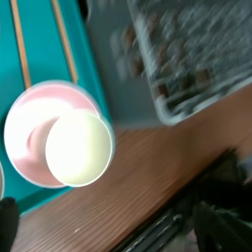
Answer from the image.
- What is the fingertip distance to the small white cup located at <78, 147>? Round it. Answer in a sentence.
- Measured from the fingertips, the small white cup located at <78, 147> is 9 inches away.
